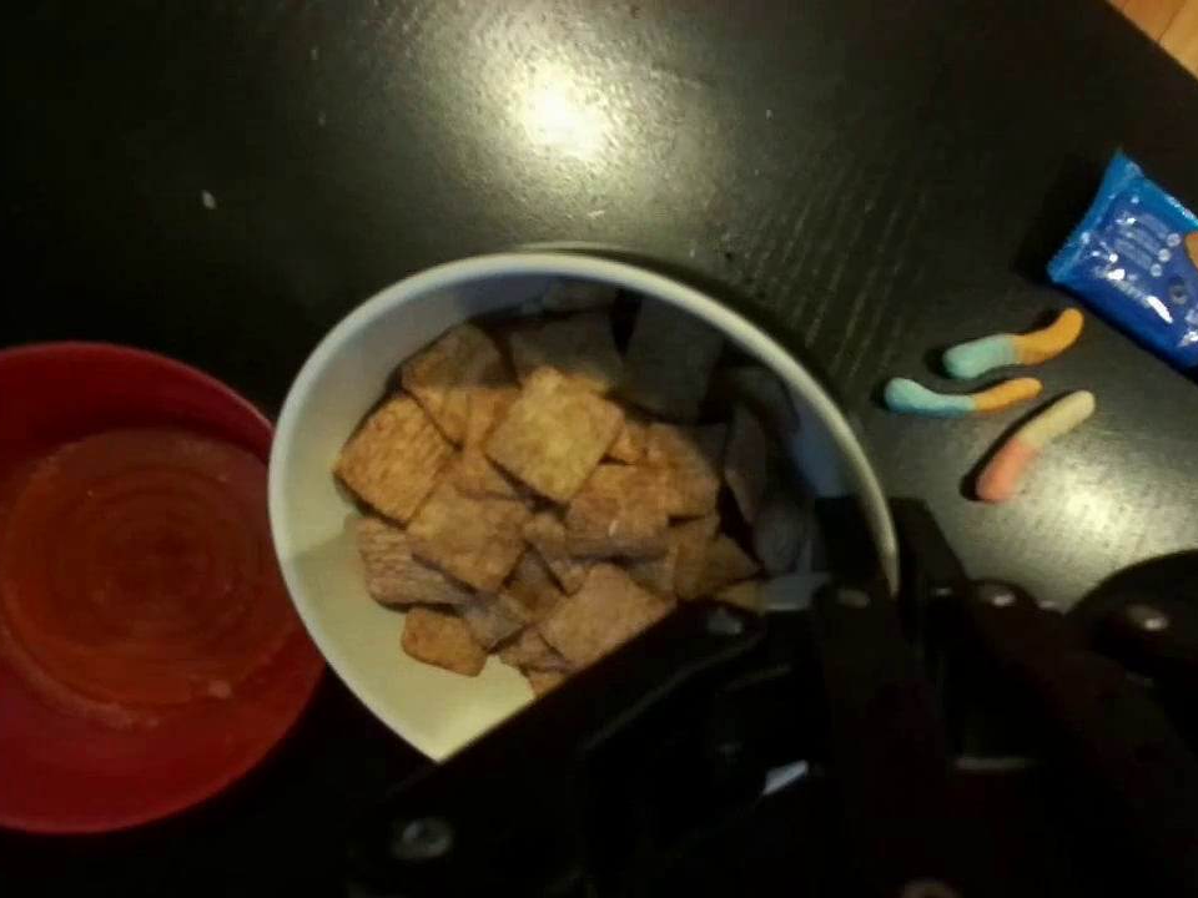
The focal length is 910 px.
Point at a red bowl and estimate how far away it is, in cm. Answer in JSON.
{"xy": [120, 588], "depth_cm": 27.1}
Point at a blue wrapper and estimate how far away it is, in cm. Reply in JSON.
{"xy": [1178, 276], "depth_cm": 32.3}
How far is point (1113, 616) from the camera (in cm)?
12.3
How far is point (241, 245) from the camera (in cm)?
28.0
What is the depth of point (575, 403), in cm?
17.5
